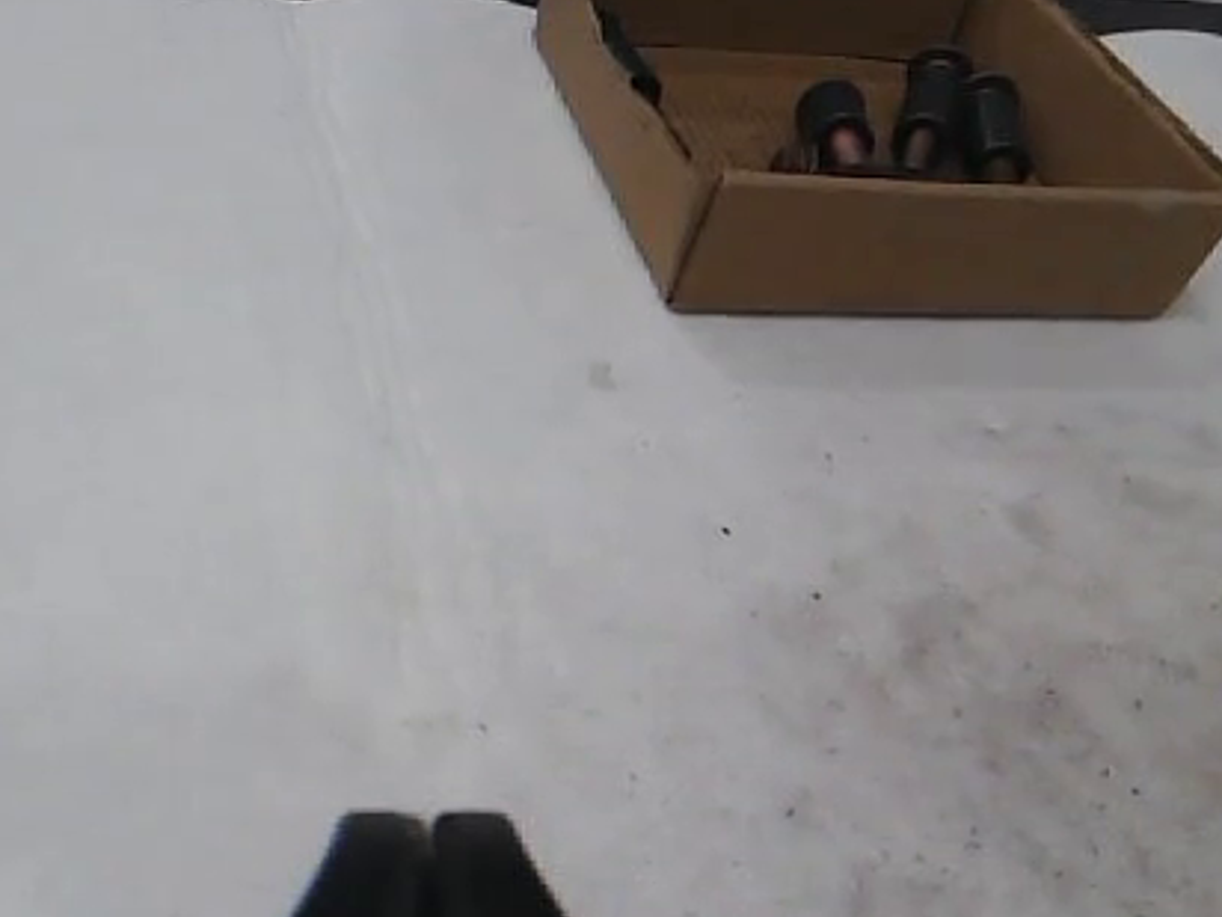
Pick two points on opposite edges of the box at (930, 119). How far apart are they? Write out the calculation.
Real span ~ 17.6 cm
Endpoints: (571, 112), (1185, 125)
Apparent span = sqrt((1185 - 571)**2 + (125 - 112)**2) = 614 px
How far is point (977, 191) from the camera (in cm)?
36.9
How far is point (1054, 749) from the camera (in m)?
0.29
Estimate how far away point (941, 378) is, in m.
0.38
